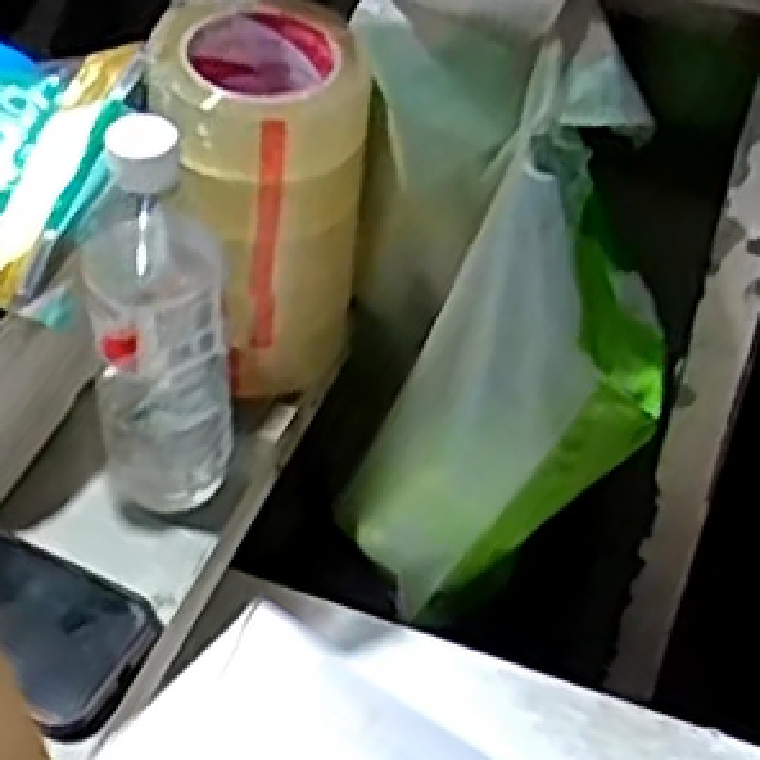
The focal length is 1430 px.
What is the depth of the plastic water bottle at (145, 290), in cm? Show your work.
Edges: (127, 112), (186, 515)
Physical size ≈ 19.8 cm
Size in pixels = sqrt((186 - 127)^2 + (515 - 112)^2) = 407 px
Distance from the camera = focal length * physical size / size in pixels = 1430 * 19.8 / 407 = 69.6 cm
